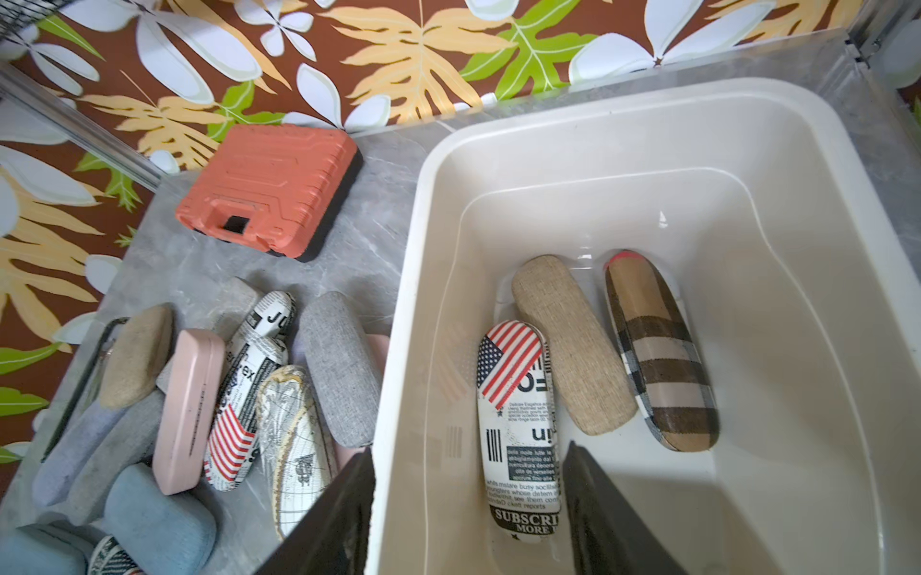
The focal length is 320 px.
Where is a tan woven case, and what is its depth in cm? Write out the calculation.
Location: (569, 343)
Edge pixels: (550, 356), (603, 328)
Apparent span = √((603 - 550)² + (356 - 328)²) = 60 px
Actual span ≈ 5.2 cm
Depth = focal length · actual span / apparent span = 320 · 5.2 / 60 = 27.7 cm
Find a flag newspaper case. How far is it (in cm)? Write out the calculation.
Location: (519, 422)
Edge pixels: (479, 433), (554, 427)
Apparent span = √((554 - 479)² + (433 - 427)²) = 75 px
Actual span ≈ 6.2 cm
Depth = focal length · actual span / apparent span = 320 · 6.2 / 75 = 26.5 cm
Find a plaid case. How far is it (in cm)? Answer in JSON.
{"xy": [658, 349], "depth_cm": 24.9}
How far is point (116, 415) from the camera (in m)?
0.419
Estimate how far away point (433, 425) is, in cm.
20.1
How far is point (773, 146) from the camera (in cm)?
18.2
